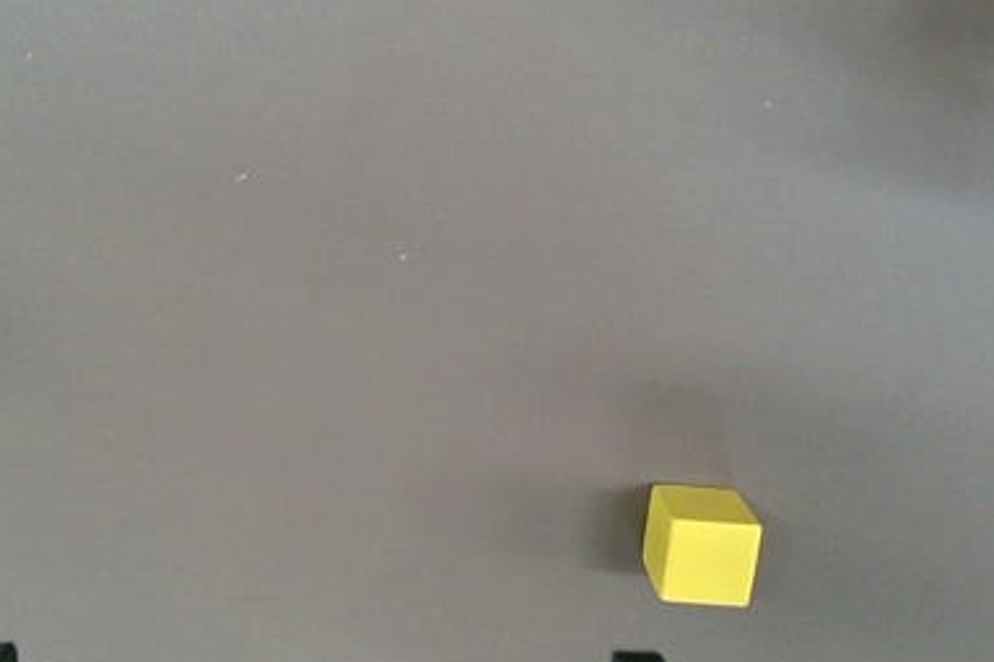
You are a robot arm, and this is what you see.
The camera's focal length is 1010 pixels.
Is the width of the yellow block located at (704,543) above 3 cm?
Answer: yes
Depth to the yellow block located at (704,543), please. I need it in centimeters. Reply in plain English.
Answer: In camera coordinates, the yellow block located at (704,543) has a depth of 54.6 cm.
